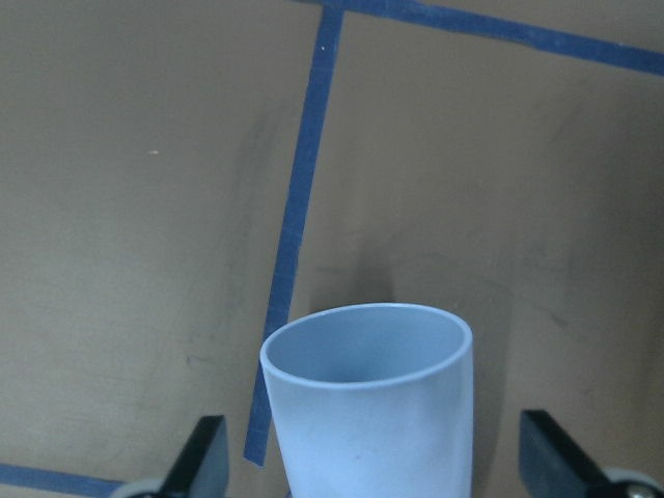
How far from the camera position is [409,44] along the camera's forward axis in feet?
0.698

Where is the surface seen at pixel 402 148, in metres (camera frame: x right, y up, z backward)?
(0.031, 0.046, -0.216)

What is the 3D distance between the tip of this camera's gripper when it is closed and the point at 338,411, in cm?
1.8

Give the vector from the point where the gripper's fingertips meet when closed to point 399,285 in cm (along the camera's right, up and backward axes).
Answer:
(1.8, 4.2, -6.1)

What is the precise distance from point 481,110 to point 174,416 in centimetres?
19.8

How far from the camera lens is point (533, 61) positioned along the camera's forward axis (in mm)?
215

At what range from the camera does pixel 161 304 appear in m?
0.218

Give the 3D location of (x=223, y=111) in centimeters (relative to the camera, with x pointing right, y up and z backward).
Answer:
(-4.8, 6.1, -21.2)

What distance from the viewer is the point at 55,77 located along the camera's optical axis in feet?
0.683

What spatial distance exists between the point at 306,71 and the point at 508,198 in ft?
0.353

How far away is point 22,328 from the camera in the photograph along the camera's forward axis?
21.6cm

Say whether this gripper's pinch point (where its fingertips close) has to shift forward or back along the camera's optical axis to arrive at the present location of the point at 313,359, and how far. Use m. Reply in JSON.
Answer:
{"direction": "forward", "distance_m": 0.053}

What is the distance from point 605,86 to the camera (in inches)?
8.56

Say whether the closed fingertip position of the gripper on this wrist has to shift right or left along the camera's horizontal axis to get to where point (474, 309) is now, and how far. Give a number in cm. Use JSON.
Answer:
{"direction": "right", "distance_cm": 5.3}

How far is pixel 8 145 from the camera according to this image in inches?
8.26

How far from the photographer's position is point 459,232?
0.723 ft

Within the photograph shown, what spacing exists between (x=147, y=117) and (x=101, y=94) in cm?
2.2

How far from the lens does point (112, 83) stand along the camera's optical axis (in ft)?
0.687

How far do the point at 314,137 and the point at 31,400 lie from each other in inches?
6.94

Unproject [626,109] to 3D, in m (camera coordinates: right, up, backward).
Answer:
(0.133, 0.064, -0.219)

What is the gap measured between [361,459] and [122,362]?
0.126 m

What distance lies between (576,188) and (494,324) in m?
0.073
